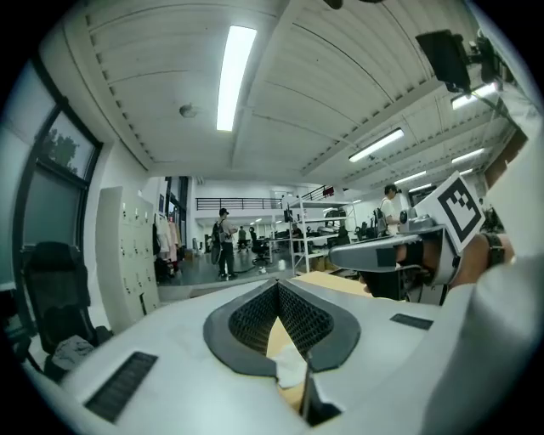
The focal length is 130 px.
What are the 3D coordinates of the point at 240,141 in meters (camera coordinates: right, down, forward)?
(-0.551, -1.219, 1.860)

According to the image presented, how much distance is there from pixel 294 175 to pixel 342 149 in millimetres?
1457

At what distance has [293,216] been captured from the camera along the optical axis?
3305 mm

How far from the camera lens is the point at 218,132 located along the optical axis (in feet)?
5.796

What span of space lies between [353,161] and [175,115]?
3.214m

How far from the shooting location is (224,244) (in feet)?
8.680

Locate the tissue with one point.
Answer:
[288,368]

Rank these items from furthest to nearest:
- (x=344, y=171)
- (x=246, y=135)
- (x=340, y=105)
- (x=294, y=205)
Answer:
(x=344, y=171), (x=294, y=205), (x=246, y=135), (x=340, y=105)

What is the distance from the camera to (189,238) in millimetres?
5012

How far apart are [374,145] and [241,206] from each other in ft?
16.573

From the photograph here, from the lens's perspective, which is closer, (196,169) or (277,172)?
(196,169)

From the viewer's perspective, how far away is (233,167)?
2.702 meters

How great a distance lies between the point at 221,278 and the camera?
2.635 metres

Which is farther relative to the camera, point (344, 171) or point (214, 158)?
point (344, 171)

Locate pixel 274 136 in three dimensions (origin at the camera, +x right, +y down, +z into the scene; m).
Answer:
(0.008, -1.421, 2.045)

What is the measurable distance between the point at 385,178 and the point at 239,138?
17.843 feet

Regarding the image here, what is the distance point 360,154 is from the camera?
2087 millimetres

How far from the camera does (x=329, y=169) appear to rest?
3.449 m
